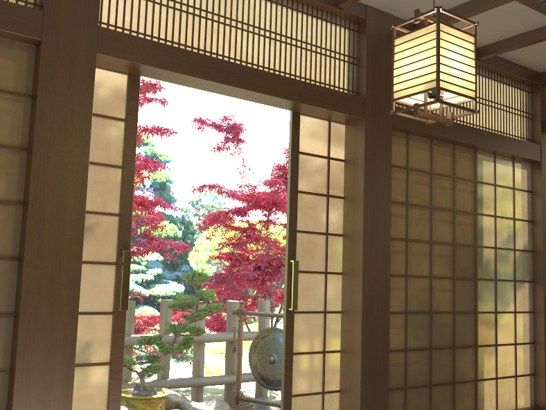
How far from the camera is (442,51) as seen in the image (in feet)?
7.20

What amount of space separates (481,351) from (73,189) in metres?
3.32

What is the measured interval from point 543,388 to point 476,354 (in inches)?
32.5

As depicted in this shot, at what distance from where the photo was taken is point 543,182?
16.9ft

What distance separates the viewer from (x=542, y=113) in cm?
524

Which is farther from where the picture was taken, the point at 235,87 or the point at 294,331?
the point at 294,331

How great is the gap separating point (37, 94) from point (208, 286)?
16.8ft

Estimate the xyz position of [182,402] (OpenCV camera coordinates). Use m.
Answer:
(-0.79, 1.73, 5.38)

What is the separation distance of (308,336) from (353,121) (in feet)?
4.68

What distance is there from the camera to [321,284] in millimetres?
3932

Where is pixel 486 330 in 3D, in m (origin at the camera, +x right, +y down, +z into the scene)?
(1.63, 0.96, 4.71)

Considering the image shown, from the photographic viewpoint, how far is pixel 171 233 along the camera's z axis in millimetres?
9994

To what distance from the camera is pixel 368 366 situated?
12.6 feet

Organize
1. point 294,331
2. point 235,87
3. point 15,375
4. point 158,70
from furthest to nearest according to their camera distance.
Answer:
point 294,331
point 235,87
point 158,70
point 15,375

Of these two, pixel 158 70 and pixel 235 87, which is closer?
pixel 158 70

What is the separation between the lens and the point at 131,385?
5.71m

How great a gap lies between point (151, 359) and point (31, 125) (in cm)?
320

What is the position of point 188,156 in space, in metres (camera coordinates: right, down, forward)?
(-1.42, -0.81, 10.23)

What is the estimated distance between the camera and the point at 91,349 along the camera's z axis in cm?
303

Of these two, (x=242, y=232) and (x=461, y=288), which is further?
(x=242, y=232)

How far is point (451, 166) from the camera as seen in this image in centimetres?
461

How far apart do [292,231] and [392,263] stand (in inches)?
32.1

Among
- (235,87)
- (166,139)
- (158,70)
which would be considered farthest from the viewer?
(166,139)
